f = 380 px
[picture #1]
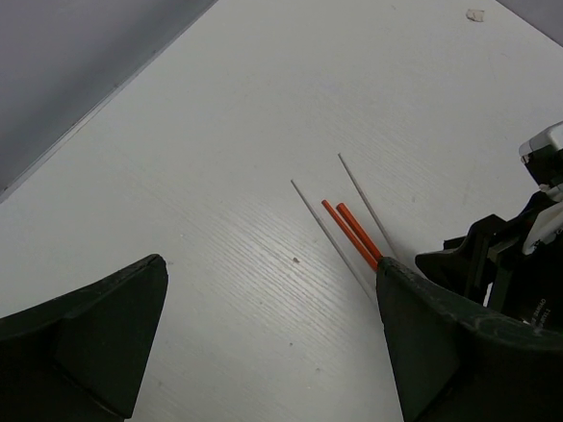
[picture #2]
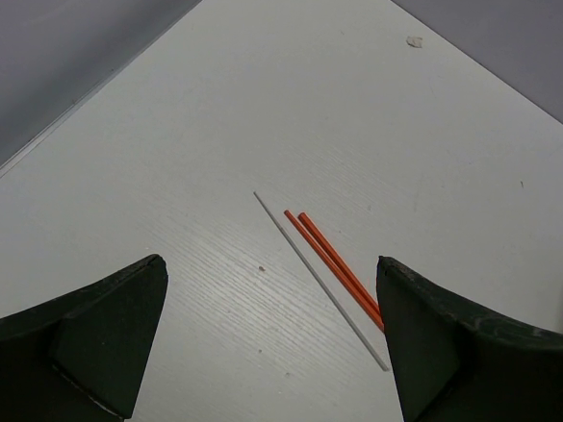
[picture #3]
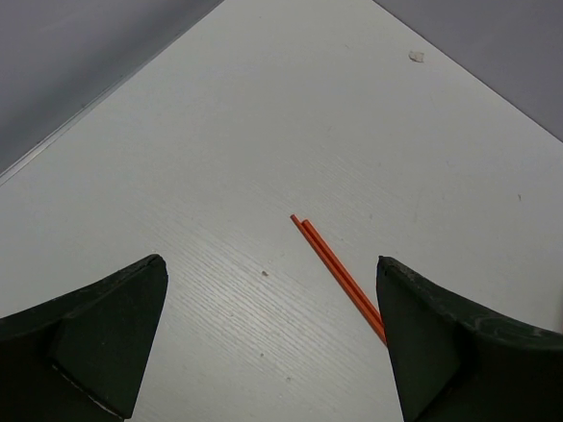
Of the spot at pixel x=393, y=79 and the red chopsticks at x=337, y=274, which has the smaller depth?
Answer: the red chopsticks at x=337, y=274
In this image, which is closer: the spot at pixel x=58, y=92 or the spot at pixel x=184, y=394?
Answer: The spot at pixel x=184, y=394 is nearer the lens.
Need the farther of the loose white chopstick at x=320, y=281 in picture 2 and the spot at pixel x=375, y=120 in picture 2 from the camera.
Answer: That would be the spot at pixel x=375, y=120 in picture 2.
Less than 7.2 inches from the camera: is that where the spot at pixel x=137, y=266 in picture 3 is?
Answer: yes
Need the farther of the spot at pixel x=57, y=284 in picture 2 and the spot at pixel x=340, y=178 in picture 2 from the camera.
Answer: The spot at pixel x=340, y=178 in picture 2, it's more distant.
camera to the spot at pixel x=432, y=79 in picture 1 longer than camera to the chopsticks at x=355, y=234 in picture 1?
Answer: yes
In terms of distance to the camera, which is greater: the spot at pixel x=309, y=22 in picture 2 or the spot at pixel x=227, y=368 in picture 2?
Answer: It's the spot at pixel x=309, y=22 in picture 2.
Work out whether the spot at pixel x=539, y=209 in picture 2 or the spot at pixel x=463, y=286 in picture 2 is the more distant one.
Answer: It's the spot at pixel x=539, y=209 in picture 2.
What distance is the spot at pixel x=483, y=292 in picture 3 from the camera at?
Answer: I'd say 18.1 inches.
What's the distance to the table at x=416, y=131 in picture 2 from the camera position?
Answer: Approximately 20.1 inches.
